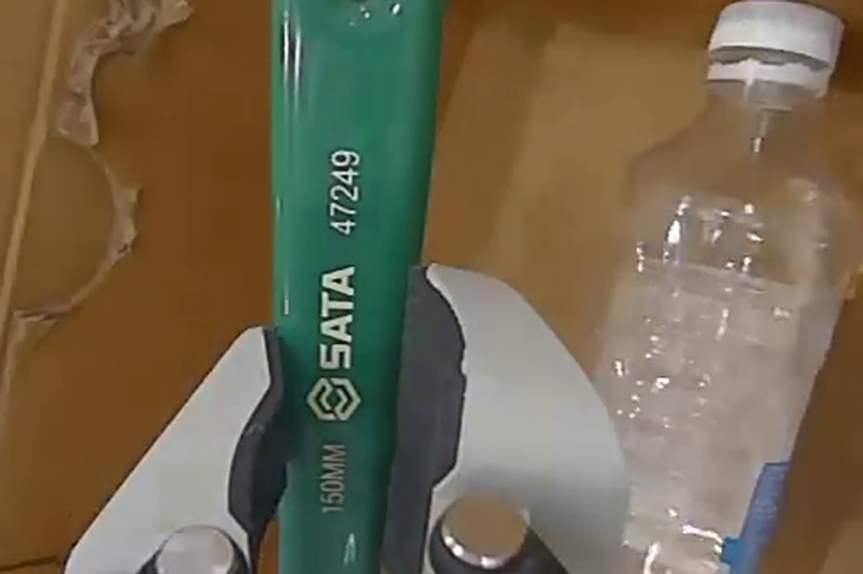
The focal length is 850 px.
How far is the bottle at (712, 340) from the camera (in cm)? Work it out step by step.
Physical size: about 5.5 cm
Edge pixels: (611, 306), (815, 375)
Size in the image = sqrt((815 - 611)^2 + (375 - 306)^2) = 215 px
Depth = focal length * physical size / size in the image = 850 * 5.5 / 215 = 21.7 cm
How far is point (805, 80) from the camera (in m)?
0.20
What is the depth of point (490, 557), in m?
0.08
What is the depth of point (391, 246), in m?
0.12
